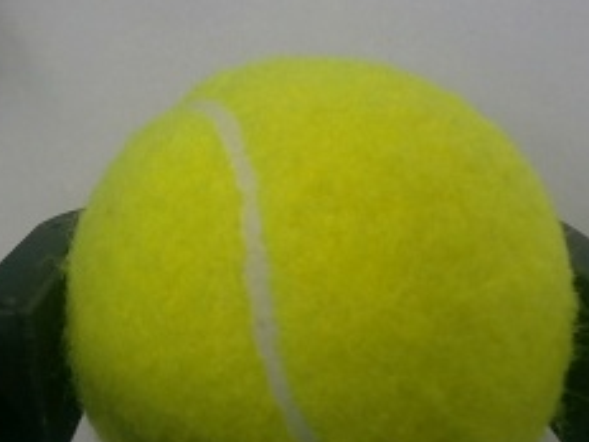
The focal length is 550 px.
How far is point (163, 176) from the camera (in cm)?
6.4
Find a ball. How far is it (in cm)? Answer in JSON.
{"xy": [316, 303], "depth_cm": 5.6}
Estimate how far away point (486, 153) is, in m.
0.065
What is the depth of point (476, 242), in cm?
6.0
